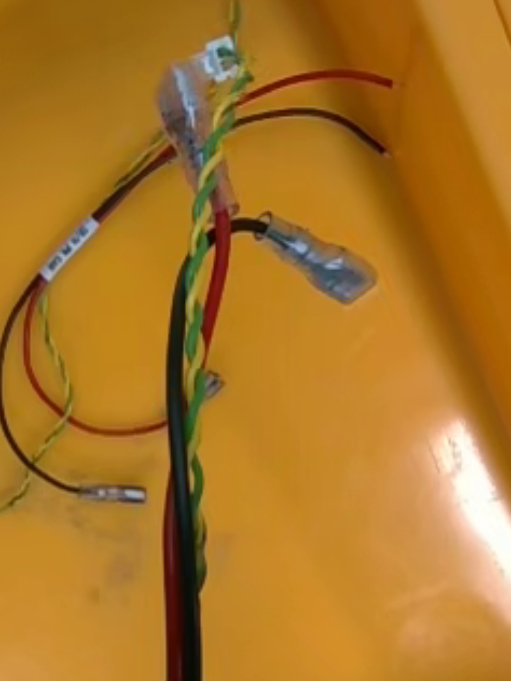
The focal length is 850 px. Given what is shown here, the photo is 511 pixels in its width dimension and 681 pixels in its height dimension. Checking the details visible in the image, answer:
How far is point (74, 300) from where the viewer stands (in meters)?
0.263

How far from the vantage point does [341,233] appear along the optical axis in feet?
0.877

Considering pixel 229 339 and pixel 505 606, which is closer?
pixel 229 339

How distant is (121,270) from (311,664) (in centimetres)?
15.6

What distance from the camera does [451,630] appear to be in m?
0.303

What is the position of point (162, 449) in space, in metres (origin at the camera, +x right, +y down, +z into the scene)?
(-0.030, 0.036, 0.277)

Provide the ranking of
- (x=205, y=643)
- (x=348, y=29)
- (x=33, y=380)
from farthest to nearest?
(x=205, y=643)
(x=33, y=380)
(x=348, y=29)

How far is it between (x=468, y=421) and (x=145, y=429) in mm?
106

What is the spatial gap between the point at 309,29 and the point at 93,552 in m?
0.177

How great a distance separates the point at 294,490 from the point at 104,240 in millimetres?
103

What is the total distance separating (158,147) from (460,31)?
0.095 meters

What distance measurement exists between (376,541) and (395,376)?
5.9 centimetres

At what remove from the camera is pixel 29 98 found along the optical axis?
0.249 metres

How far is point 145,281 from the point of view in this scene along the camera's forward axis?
264 millimetres

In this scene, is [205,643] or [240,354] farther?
[205,643]

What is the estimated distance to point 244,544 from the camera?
0.941 feet

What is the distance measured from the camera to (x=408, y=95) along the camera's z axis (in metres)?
0.227

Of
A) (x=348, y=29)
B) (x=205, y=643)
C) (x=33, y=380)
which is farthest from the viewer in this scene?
(x=205, y=643)

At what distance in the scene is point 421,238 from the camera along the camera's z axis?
270 mm

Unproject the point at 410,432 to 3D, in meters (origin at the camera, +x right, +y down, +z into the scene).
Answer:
(0.051, 0.031, 0.284)

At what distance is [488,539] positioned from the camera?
0.296m

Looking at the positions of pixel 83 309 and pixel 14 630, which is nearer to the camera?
pixel 83 309

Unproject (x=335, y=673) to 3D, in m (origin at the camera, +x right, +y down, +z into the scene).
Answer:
(0.029, 0.122, 0.302)
